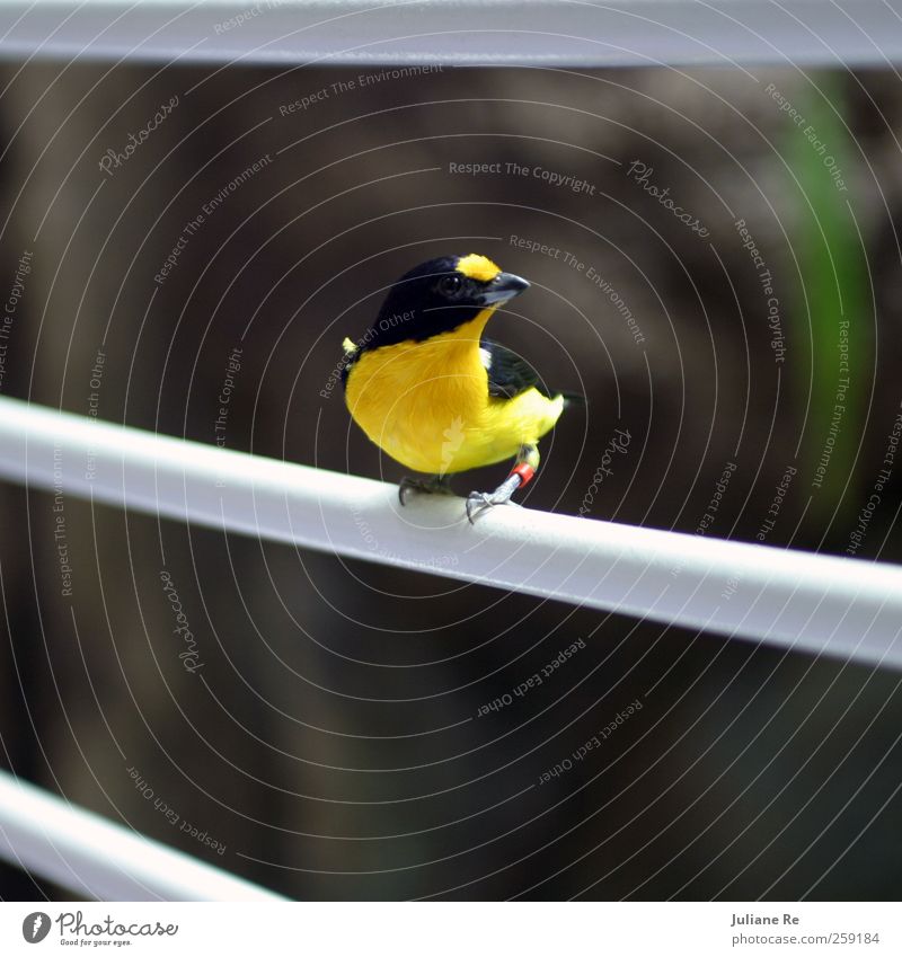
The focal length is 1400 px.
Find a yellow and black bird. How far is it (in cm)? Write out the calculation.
Location: (448, 380)
Opposite edges: (416, 267), (486, 506)
Size in pixels = sqrt((486 - 416)^2 + (506 - 267)^2) = 249 px
Real size: about 6.6 cm
Depth = focal length * real size / size in pixels = 1400 * 6.6 / 249 = 37.1 cm
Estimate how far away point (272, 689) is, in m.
0.419
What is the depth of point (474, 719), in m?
0.408
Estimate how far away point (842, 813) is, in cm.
37.5
